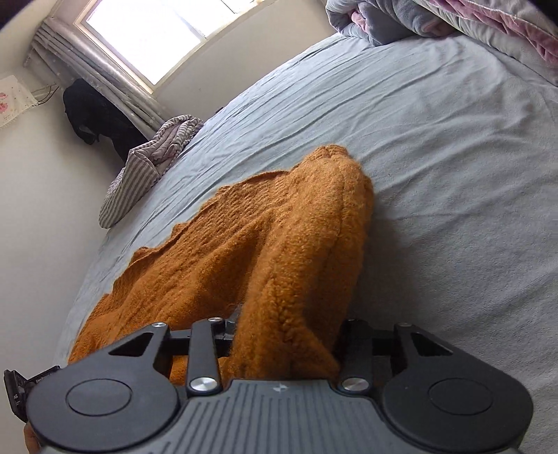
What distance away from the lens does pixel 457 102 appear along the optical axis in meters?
0.19

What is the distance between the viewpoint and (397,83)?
0.929ft

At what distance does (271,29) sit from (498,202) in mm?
2244

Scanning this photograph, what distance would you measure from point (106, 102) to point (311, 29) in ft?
5.91

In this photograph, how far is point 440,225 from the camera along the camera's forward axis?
144 millimetres

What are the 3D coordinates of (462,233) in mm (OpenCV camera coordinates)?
(111, -8, 131)

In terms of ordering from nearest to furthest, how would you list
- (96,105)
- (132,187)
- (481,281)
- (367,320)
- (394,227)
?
(481,281) < (367,320) < (394,227) < (132,187) < (96,105)

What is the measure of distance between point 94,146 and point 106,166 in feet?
0.87

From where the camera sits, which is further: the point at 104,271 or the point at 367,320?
the point at 104,271

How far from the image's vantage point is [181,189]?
2.002 ft

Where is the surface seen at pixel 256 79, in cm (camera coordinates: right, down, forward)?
(-21.6, -140.5, 185.5)

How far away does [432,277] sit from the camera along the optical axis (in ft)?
0.43

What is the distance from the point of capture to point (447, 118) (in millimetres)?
188

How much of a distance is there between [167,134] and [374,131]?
1083 millimetres

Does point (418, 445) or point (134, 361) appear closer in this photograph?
point (418, 445)

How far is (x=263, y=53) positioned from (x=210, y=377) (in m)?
2.30

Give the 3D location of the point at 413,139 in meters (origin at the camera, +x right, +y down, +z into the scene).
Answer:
(0.122, -0.099, 0.202)

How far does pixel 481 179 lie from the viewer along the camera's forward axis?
13.7cm

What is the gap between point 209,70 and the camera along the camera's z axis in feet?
5.82

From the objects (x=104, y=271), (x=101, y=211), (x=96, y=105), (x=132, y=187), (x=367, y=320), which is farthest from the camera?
(x=96, y=105)

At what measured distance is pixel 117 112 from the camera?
164.7 cm

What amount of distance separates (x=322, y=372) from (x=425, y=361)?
30 millimetres

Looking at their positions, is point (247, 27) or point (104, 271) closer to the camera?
point (104, 271)
